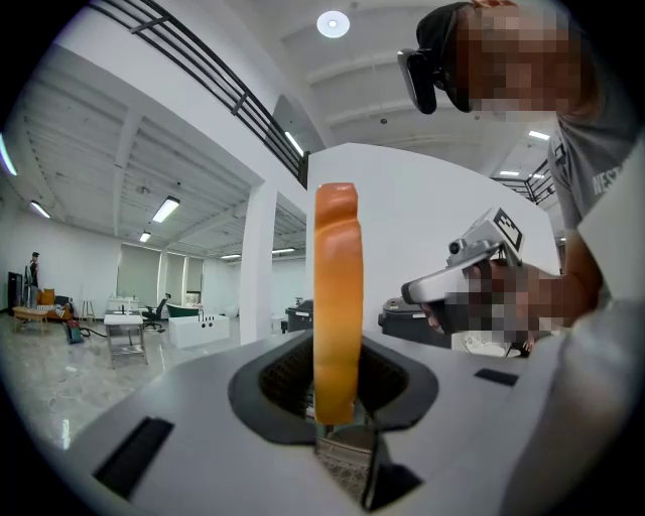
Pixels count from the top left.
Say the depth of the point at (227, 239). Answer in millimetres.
4129 millimetres
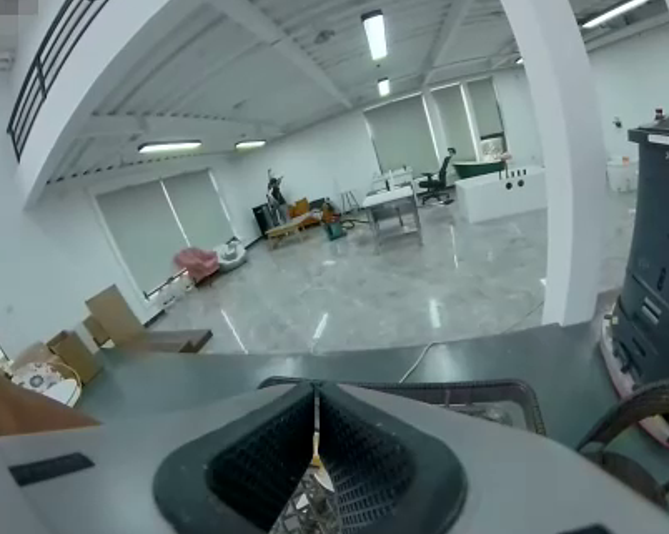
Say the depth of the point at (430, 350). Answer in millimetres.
1343 millimetres
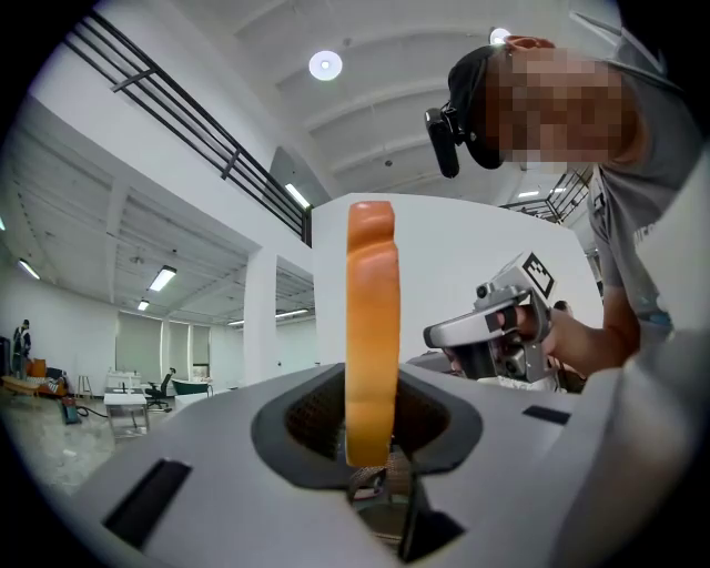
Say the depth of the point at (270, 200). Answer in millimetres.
2014 millimetres
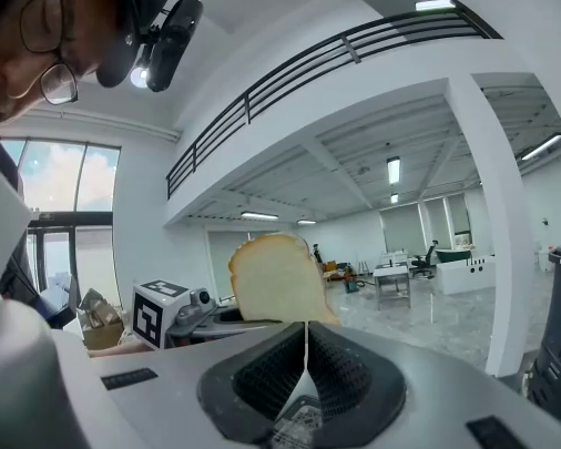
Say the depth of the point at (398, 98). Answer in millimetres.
999 millimetres
